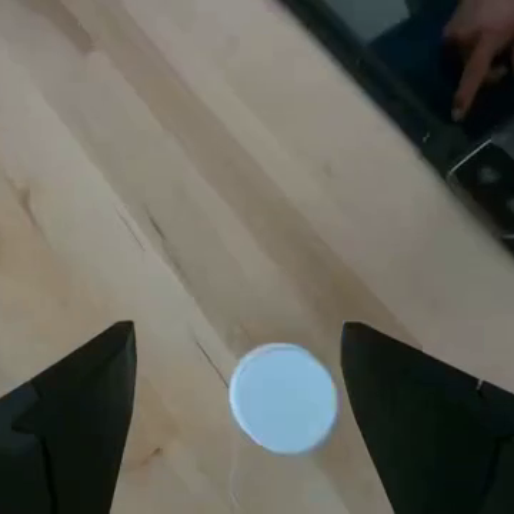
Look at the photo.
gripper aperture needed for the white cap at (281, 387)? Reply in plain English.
The estimated width of the white cap at (281, 387) is 38 mm.
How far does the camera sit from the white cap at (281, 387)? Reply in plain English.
From the lens, the white cap at (281, 387) is about 167 mm away.
